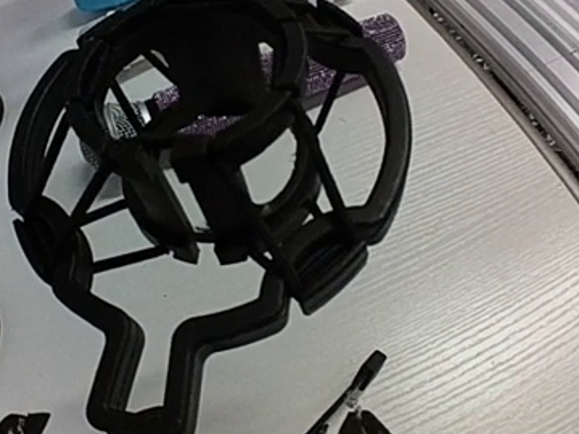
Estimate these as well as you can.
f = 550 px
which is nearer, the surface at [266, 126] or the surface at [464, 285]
The surface at [266, 126] is closer.
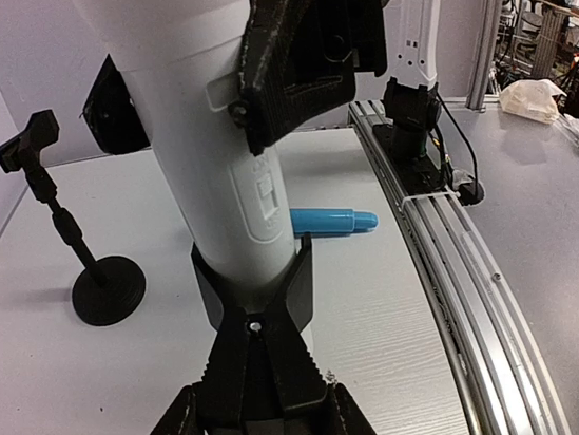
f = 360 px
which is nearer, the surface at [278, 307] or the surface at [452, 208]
The surface at [278, 307] is closer.
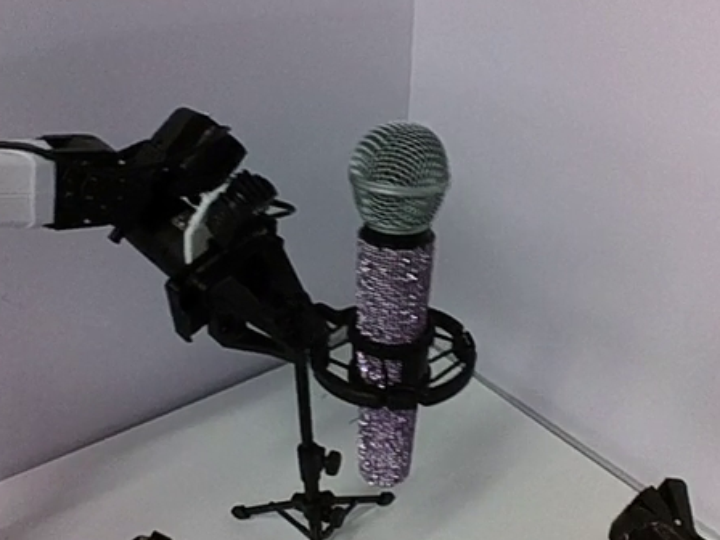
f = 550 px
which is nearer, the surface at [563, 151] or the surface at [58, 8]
The surface at [58, 8] is closer.
